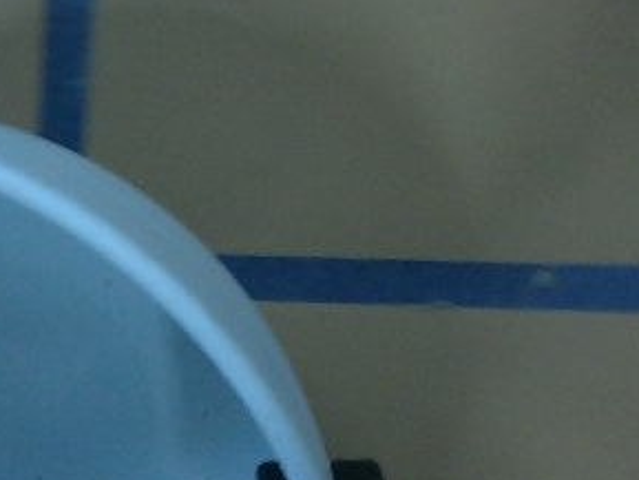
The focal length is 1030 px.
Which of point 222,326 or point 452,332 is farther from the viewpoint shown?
point 452,332

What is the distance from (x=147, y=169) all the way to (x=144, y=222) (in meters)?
0.040

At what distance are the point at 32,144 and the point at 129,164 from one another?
0.038m

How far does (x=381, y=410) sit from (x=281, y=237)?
4.3 centimetres

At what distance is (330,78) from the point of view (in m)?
0.206

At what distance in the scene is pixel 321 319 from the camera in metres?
0.217

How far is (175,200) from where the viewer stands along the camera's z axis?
211mm

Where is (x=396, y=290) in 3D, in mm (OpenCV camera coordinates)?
(16, 10, 216)

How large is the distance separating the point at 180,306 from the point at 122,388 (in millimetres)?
30

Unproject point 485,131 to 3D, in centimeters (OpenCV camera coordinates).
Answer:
(3.3, -2.2, 20.9)

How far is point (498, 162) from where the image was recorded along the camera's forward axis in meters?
0.211

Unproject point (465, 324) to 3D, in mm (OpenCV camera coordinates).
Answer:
(30, 17, 218)

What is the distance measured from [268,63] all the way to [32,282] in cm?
6.5

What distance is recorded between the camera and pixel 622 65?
20.7cm

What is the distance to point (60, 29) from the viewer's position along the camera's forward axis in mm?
202

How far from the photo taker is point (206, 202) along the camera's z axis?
21.1cm

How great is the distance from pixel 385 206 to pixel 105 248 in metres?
0.070

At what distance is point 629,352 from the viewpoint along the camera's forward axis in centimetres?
22.0

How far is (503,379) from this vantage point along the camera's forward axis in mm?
221

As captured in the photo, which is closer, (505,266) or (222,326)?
(222,326)
